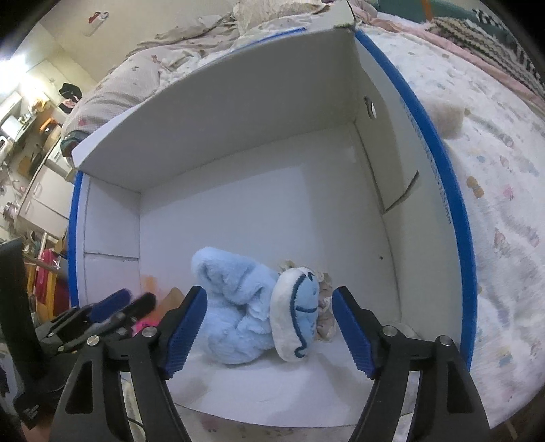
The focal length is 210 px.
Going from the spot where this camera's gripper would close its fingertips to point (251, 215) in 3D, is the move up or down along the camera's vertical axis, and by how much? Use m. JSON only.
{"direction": "up", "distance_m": 0.058}

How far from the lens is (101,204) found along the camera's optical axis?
0.213 metres

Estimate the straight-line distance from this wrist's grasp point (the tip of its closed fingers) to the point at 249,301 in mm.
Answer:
24

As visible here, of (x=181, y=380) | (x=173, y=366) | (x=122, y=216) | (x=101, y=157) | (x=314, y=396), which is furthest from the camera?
(x=122, y=216)

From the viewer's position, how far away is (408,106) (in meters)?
0.072

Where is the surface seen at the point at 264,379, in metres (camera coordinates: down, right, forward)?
(0.099, -0.004, 0.119)

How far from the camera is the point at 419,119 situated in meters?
0.069

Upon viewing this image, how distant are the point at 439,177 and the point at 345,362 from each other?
0.131 meters

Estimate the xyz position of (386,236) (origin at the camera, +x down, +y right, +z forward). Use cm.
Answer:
(0.1, 10.6, 17.2)

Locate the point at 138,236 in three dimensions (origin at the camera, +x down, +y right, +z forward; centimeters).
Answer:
(0.0, -20.2, 27.5)

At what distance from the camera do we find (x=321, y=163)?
0.658ft

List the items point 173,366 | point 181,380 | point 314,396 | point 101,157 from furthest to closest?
point 101,157
point 181,380
point 314,396
point 173,366

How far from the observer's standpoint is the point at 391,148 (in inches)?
4.96

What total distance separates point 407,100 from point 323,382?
0.166 metres

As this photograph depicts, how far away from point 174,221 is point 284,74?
21.2 centimetres

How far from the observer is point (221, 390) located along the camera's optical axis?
10.7 centimetres

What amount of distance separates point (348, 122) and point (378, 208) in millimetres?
101

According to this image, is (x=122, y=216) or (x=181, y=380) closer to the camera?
(x=181, y=380)

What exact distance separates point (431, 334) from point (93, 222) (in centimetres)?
35.3

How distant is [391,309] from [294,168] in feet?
0.555

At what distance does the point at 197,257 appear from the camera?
144 mm

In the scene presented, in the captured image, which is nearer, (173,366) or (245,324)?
(173,366)

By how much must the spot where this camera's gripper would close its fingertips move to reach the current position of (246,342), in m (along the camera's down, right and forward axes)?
(0.043, -0.019, 0.011)

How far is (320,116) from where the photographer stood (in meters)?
0.185

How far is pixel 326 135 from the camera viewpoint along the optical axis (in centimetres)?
20.2

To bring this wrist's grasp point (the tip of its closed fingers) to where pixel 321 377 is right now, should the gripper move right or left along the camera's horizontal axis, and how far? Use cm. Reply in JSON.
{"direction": "right", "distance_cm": 3.1}

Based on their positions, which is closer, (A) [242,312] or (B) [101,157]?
(A) [242,312]
